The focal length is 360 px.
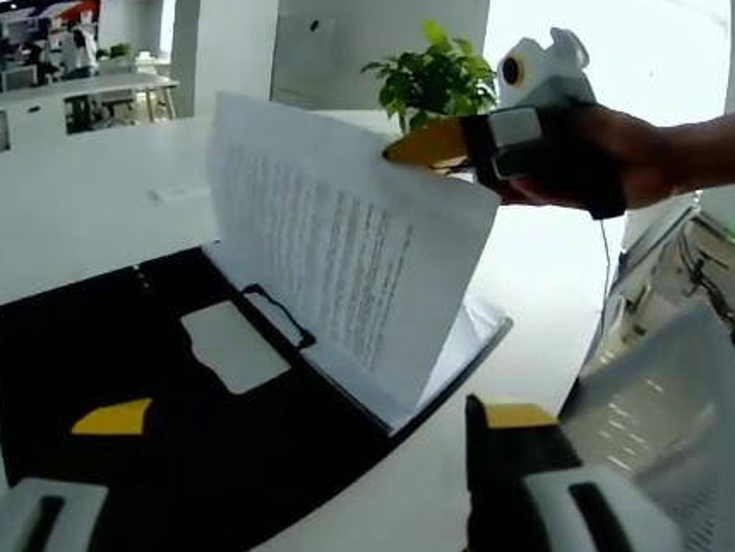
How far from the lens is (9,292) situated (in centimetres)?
25.1

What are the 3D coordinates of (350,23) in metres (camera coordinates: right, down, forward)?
(-0.076, -2.270, 2.703)

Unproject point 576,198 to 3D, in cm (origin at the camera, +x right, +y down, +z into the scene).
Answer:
(15.4, -5.1, 22.7)

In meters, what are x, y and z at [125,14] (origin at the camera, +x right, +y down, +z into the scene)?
(-4.269, -4.757, 4.197)

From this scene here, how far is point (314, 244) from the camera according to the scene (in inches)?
10.86

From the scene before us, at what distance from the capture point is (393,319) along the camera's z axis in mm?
251

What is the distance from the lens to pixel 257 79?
2.698 m

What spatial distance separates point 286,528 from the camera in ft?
0.592

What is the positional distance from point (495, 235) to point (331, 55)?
3.130 meters

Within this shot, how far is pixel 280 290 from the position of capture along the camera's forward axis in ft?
1.081

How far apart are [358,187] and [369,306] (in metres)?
0.084

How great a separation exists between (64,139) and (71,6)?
273.37 inches

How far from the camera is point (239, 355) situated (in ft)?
0.933

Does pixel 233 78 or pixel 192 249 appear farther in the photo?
pixel 233 78

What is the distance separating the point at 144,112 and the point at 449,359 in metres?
4.410

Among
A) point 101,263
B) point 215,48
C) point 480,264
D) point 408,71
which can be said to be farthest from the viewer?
point 215,48

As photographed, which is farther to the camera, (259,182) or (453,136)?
(259,182)

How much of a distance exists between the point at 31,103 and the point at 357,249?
2.359 meters

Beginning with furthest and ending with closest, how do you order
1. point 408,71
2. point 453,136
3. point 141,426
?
point 408,71
point 453,136
point 141,426

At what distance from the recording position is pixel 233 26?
2222 millimetres

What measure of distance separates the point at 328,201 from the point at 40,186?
2.004 feet

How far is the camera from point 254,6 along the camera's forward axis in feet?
7.317

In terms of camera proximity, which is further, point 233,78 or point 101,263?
point 233,78
